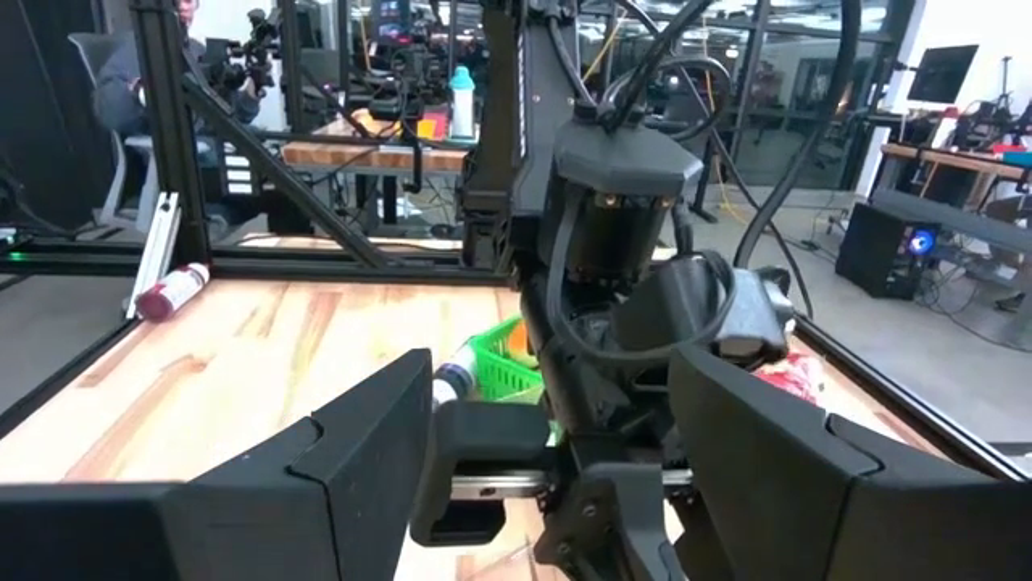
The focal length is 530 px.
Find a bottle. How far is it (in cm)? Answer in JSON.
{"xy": [158, 300], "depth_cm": 53.2}
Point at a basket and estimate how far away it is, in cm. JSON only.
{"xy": [510, 384], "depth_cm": 43.5}
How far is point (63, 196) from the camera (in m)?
2.990
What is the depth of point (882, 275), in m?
2.971
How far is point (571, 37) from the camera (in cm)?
34.7
